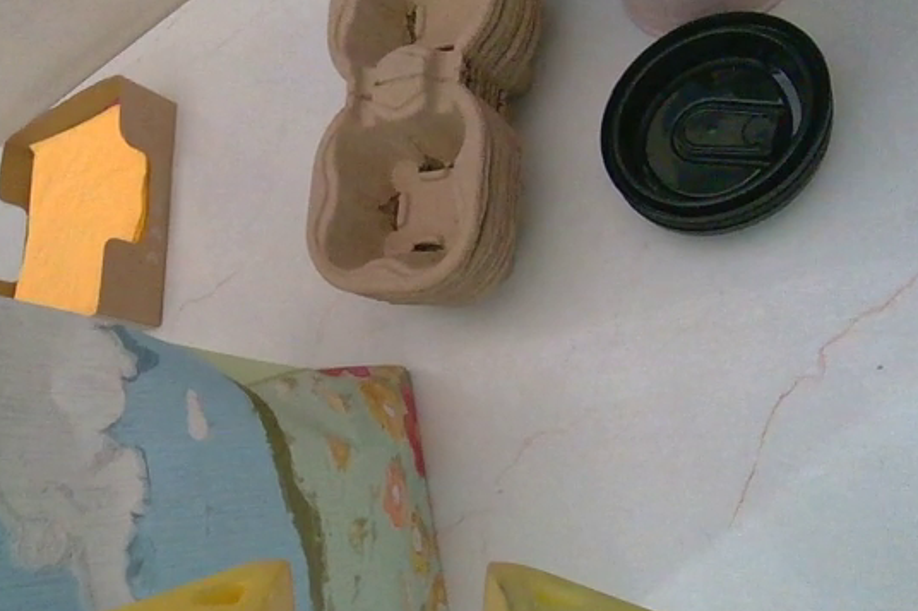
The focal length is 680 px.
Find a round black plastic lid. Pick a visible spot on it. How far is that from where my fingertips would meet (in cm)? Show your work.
Where the fingertips would meet: at (388, 593), depth ~ 9.4 cm
Round black plastic lid: at (718, 117), depth ~ 29.9 cm
Forward = object depth - fingertip depth = 29.9 - 9.4 = 20.5 cm
Right of the fingertips ~ 15.1 cm
Down from the fingertips ~ -13.9 cm
Straight-line distance = sqrt(forward**2 + right**2 + down**2) = sqrt(20.5**2 + 15.1**2 + (-13.9)**2) = 29.0 cm
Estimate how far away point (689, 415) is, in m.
0.31
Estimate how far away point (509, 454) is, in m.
0.36
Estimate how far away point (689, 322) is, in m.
0.32
